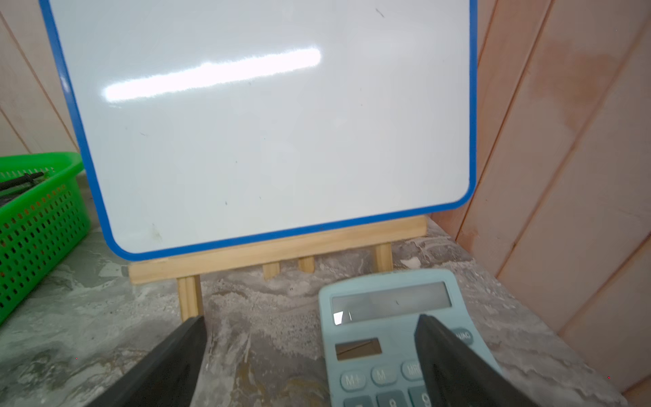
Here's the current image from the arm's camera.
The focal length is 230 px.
| the surface at (111,286) z distance from camera | 26.2 cm |
| the calculator @ (372,332) or the surface at (126,278) nearer camera | the calculator @ (372,332) |
| the surface at (103,181) distance from lens | 16.8 cm |
| farther one between the surface at (224,279) and the surface at (91,145) | the surface at (224,279) |
| the surface at (351,176) depth from viewpoint | 18.3 cm |
| range to the surface at (397,167) | 18.4 cm |
